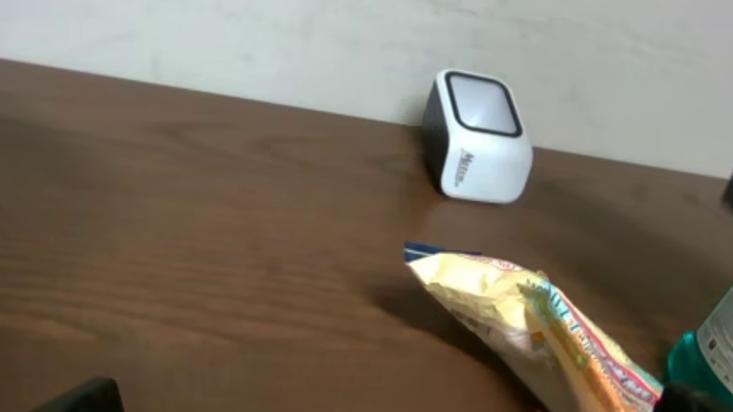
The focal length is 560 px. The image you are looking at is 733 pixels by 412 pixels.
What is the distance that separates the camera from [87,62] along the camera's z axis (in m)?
0.554

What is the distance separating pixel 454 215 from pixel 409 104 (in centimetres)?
18.2

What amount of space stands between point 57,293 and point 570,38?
1.831 feet

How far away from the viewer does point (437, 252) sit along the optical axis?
316 millimetres

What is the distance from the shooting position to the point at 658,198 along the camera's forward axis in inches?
25.73

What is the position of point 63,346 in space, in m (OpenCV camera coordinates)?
(-0.157, 0.073, 0.288)

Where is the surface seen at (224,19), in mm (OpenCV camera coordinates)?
(-140, -184, 553)

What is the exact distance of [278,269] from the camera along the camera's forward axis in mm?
379

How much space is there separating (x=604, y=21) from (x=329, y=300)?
18.43 inches

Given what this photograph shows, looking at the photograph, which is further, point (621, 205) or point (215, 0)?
point (621, 205)

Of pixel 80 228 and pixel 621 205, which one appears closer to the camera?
pixel 80 228

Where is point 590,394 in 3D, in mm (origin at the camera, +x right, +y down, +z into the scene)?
(113, 95, 274)

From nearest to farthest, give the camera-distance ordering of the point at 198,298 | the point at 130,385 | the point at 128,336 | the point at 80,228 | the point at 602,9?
the point at 130,385, the point at 128,336, the point at 198,298, the point at 80,228, the point at 602,9

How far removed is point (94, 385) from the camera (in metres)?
0.091

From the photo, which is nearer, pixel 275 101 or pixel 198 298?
pixel 198 298

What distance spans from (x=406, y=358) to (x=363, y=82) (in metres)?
0.355

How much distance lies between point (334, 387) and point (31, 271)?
189mm

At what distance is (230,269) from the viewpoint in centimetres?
36.8

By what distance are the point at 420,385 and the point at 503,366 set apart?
0.064m

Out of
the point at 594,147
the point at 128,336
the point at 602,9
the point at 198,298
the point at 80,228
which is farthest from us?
the point at 594,147

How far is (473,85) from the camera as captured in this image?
55.0 centimetres

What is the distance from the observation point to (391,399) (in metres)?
0.310

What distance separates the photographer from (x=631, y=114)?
2.244 ft
